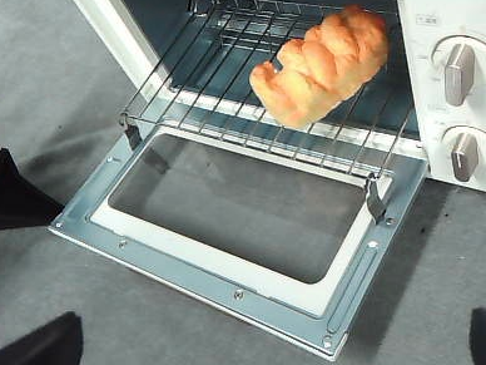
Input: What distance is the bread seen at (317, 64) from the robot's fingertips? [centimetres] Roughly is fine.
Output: 30
